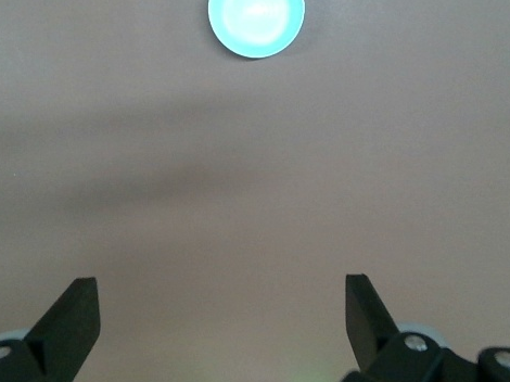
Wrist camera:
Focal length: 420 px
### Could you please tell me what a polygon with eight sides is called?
An octagon

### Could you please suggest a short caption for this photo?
Gripper facing a turquoise dish

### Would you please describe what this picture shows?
The picture shows a round, light turquoise dish at the top of a plain greyish-beige surface, with two black gripper fingers at the bottom corners.

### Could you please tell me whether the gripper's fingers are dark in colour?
Yes, the gripper's fingers are black.

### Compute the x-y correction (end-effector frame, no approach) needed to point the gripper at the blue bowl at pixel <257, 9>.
Right: 0.025 m / up: 0.172 m.

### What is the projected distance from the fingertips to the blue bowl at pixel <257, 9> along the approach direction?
Roughly 0.410 m.

